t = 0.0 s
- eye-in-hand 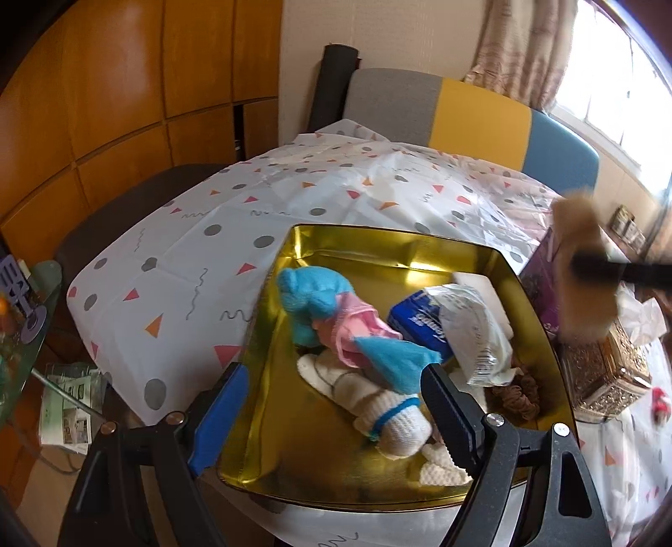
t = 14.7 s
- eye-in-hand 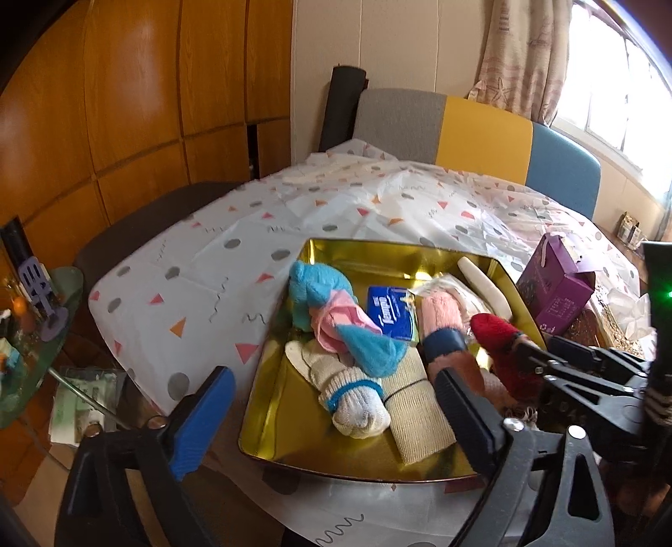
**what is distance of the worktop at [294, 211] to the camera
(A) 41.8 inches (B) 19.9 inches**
B

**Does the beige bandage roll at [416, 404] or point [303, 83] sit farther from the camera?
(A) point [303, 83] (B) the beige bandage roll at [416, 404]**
A

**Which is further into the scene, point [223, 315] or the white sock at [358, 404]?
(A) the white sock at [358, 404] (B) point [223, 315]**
B

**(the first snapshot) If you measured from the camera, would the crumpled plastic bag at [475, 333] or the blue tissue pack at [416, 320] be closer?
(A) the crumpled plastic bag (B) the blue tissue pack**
A

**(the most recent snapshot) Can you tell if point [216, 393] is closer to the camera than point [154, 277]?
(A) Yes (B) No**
A

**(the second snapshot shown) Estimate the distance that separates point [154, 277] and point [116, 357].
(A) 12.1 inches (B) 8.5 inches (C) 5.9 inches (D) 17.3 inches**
C

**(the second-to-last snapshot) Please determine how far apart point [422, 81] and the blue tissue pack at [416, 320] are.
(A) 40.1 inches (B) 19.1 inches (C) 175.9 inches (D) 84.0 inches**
A

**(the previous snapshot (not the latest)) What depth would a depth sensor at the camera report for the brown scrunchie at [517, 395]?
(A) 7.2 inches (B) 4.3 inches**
A

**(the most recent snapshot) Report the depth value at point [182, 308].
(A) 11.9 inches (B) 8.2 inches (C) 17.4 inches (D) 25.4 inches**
A

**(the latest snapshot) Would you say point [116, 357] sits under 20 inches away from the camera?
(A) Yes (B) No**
A

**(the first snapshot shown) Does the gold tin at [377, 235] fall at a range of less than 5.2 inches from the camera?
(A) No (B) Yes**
A

